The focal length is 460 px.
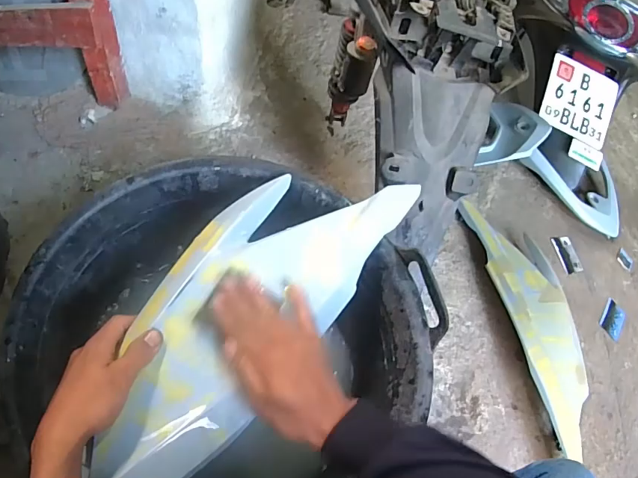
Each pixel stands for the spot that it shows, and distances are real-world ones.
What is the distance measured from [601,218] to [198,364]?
97.4 cm

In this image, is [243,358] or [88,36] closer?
[243,358]

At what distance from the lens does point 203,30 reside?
74.4cm

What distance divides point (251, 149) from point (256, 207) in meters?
0.45

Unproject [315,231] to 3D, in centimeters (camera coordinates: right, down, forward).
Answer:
(-0.4, -0.7, 49.3)

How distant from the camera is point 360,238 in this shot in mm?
514

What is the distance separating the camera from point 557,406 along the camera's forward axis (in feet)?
2.25

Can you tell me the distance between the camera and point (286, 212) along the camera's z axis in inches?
20.99

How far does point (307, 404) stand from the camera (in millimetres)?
354

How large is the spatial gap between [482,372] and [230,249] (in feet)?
1.80

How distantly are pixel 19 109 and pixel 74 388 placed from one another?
33.25 inches

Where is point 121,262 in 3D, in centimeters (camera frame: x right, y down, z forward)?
(-25.1, 2.7, 55.1)

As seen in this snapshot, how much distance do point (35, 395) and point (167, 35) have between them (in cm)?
65.1

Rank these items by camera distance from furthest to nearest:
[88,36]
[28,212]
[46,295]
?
[28,212]
[88,36]
[46,295]

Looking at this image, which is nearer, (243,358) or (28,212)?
(243,358)

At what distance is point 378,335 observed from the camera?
555 millimetres

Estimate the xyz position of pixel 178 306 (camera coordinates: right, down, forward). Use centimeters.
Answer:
(-12.6, 6.1, 39.9)

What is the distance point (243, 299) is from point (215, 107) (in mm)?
597

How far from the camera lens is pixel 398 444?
327mm

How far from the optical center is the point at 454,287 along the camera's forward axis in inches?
33.14

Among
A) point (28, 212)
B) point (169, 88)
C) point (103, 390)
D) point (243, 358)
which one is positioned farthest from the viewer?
point (169, 88)

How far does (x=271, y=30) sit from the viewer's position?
1088 mm

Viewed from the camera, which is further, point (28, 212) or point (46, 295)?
point (28, 212)
